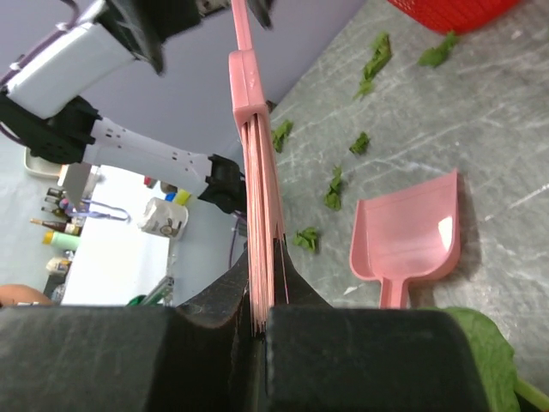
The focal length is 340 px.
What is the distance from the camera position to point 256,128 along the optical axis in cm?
10.2

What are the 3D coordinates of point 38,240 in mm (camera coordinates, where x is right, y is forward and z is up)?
(-1807, 2484, -272)

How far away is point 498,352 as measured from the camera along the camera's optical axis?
8.29 inches

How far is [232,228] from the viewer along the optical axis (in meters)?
0.797

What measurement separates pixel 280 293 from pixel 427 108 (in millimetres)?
438

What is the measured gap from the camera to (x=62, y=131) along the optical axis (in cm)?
46.4

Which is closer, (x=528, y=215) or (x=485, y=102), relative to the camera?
(x=528, y=215)

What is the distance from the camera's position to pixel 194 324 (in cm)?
4.1

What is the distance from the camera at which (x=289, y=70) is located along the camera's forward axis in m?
0.787

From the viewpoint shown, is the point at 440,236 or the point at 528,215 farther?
the point at 440,236

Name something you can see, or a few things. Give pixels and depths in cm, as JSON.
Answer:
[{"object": "dustpan", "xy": [407, 232], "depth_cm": 41.2}, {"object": "brush", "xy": [253, 129], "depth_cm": 10.0}]

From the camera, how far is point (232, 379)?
0.062 metres

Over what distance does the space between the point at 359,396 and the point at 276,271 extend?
0.073m

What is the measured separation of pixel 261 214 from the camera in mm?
89

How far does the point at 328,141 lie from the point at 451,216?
280 millimetres

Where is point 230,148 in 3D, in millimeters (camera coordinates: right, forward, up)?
(-144, 958, 159)

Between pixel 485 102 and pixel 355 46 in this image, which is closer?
pixel 485 102

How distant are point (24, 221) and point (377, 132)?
284.5cm
